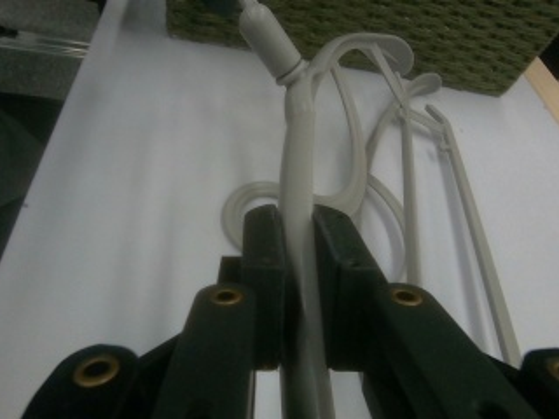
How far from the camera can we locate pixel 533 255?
0.311 meters

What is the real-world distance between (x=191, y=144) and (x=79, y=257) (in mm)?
118

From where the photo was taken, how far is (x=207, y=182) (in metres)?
0.270

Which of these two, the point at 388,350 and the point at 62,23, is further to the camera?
the point at 62,23

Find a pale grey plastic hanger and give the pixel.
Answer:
(299, 147)

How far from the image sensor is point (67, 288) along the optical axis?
20.3 cm

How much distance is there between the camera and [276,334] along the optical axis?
0.074m

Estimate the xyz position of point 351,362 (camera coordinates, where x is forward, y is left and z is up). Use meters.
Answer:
(0.076, -0.014, -0.030)

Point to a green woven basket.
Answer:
[414, 35]

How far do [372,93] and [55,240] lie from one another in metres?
0.312

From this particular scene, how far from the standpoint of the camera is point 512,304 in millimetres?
277

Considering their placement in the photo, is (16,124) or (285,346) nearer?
(285,346)

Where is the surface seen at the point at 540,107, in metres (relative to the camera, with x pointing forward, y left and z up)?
(0.455, -0.302, 0.119)

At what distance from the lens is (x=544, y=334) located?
269 millimetres

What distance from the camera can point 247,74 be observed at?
13.98 inches

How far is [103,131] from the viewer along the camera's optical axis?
273 mm

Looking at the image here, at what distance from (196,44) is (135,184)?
179mm

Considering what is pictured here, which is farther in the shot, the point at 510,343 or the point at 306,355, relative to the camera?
the point at 510,343

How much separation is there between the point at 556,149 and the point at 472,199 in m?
0.173
